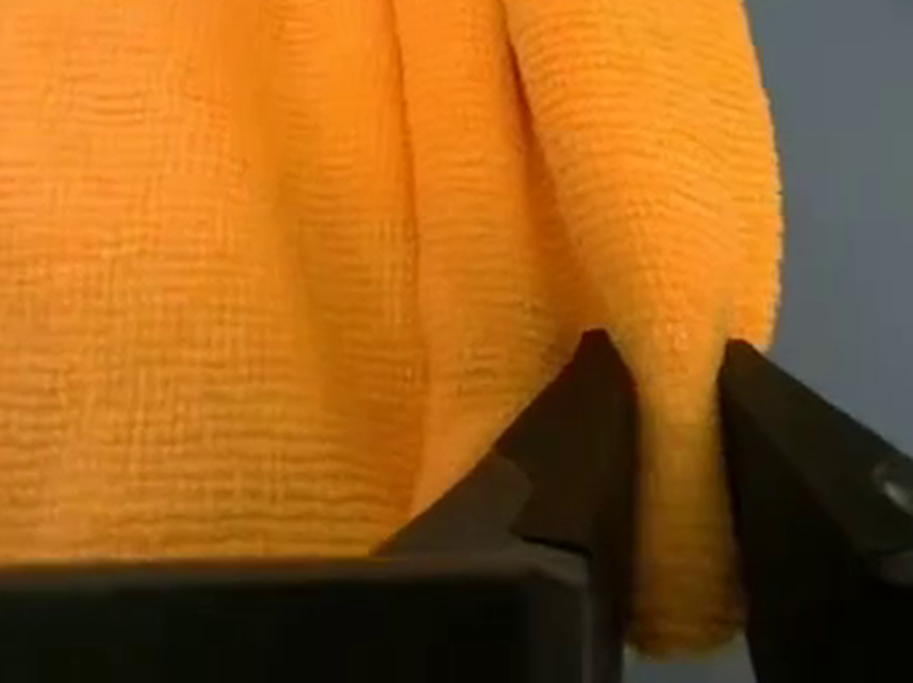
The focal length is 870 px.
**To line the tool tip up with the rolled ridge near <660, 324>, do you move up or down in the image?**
up

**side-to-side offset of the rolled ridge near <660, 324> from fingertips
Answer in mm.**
left by 2 mm

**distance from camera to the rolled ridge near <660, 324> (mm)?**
approx. 101 mm

